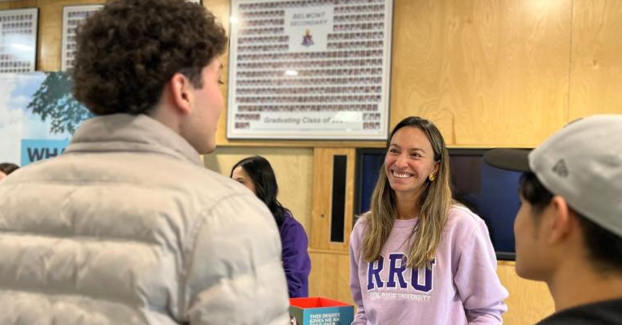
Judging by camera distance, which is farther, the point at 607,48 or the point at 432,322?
the point at 607,48

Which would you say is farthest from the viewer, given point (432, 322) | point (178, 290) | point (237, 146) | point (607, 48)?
point (237, 146)

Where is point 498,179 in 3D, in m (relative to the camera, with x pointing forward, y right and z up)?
(3.27, 1.00, -0.09)

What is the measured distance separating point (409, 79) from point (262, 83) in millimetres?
871

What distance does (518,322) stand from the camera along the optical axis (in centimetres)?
323

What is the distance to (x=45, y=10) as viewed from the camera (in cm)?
416

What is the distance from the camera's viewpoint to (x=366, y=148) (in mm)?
3497

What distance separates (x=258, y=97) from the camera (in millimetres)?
3679

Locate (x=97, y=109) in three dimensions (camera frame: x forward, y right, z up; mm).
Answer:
(970, -335, 84)

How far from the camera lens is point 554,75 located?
3.23 meters

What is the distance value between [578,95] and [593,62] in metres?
0.18

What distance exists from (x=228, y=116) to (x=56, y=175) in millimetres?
2853

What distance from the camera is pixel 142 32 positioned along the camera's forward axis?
0.91 m

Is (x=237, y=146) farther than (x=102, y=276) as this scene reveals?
Yes

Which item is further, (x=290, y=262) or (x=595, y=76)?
(x=595, y=76)

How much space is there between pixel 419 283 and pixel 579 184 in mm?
1063

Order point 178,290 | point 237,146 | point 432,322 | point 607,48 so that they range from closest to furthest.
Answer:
point 178,290, point 432,322, point 607,48, point 237,146

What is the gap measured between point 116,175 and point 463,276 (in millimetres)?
1287

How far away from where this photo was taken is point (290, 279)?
2.60 m

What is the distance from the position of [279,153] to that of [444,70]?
1.07 m

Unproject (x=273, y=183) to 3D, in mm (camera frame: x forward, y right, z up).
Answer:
(2886, -175, -97)

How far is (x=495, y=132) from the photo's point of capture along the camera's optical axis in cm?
332

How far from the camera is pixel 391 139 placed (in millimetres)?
2130
